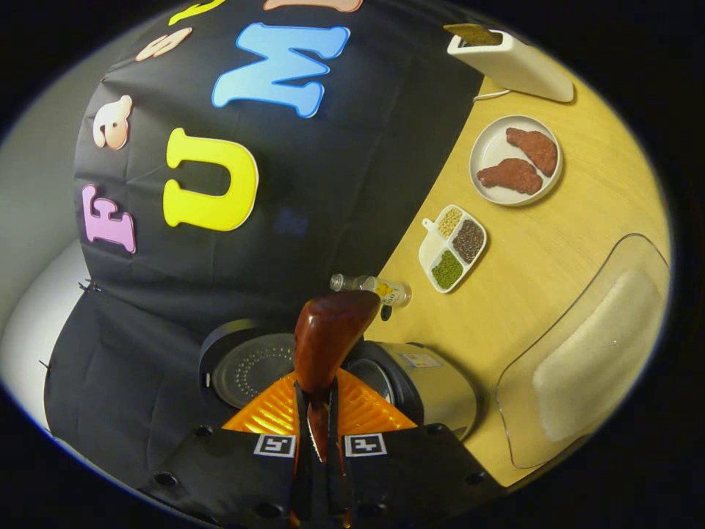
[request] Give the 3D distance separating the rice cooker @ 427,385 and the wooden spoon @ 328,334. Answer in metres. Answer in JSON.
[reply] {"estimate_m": 0.238}
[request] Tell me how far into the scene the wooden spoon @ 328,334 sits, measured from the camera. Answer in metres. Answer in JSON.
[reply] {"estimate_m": 0.083}
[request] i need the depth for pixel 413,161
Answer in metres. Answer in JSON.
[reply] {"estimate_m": 0.551}
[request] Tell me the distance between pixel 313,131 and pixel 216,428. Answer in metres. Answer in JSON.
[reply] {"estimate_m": 0.617}
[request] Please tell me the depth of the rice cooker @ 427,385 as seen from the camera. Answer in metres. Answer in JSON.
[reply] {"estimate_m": 0.247}
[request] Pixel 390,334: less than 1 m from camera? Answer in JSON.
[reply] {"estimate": true}
